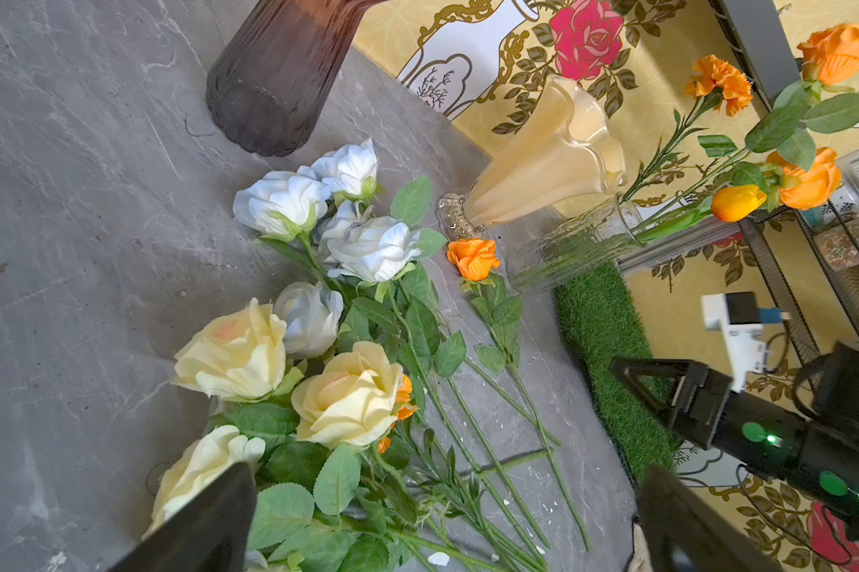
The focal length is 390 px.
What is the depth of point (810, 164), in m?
0.452
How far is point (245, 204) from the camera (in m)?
0.341
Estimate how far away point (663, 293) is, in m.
0.946
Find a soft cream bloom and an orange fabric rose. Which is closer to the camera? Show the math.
Soft cream bloom: pixel (232, 360), depth ≈ 24.1 cm
Orange fabric rose: pixel (474, 258), depth ≈ 53.5 cm
Compare the depths: 24.1 < 53.5
Closer to the camera: soft cream bloom
